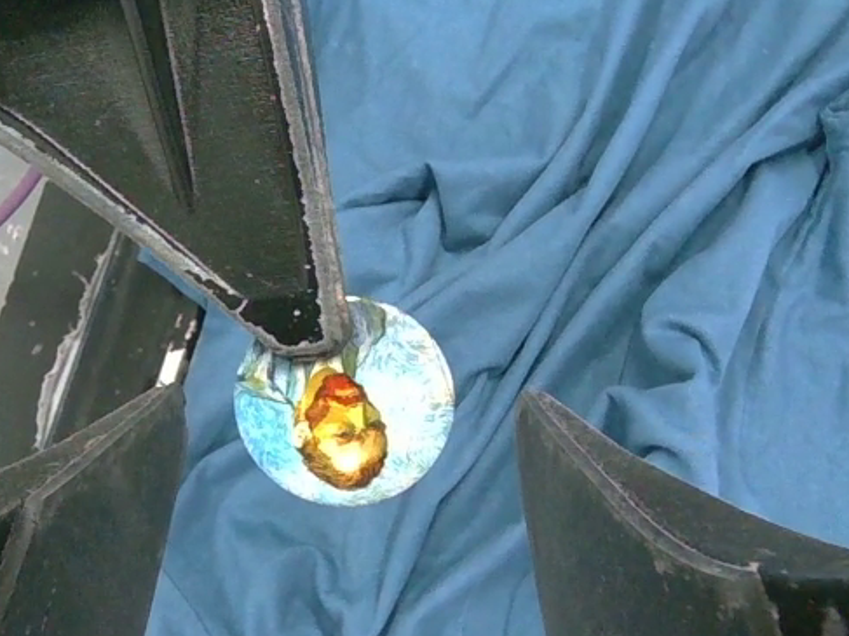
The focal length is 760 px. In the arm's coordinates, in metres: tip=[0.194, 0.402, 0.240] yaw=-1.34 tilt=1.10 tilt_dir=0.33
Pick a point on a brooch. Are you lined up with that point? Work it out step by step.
Brooch: at (344, 401)
Spot straight below the gripper: (345, 408)
Gap right in the picture ~ -0.001 m
Gap up in the picture ~ 0.002 m
Picture right, in the arm's axes = (cos(yaw), sin(yaw)) = (cos(-1.34), sin(-1.34)) = (0.229, -0.973)
Picture up, in the arm's axes = (-sin(yaw), cos(yaw)) = (0.973, 0.229)
Move = gap right * picture right + gap up * picture up = -0.001 * (0.229, -0.973) + 0.002 * (0.973, 0.229) = (0.002, 0.001) m
Goal = tip + move = (0.194, 0.402) + (0.002, 0.001) = (0.196, 0.403) m
Length of the move = sqrt(0.002**2 + 0.001**2) = 0.002 m
Lined up (within 0.02 m)? 0.002 < 0.02, so yes
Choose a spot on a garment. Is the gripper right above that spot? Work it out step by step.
Garment: at (668, 248)
Spot straight below the gripper: (345, 408)
Gap right in the picture ~ 0.098 m
Gap up in the picture ~ 0.089 m
Picture right, in the arm's axes = (cos(yaw), sin(yaw)) = (cos(-1.34), sin(-1.34)) = (0.229, -0.973)
Picture up, in the arm's axes = (-sin(yaw), cos(yaw)) = (0.973, 0.229)
Move = gap right * picture right + gap up * picture up = 0.098 * (0.229, -0.973) + 0.089 * (0.973, 0.229) = (0.109, -0.075) m
Goal = tip + move = (0.194, 0.402) + (0.109, -0.075) = (0.303, 0.327) m
Length of the move = sqrt(0.109**2 + (-0.075)**2) = 0.132 m
Lined up (within 0.02 m)? 0.132 >= 0.02, so no
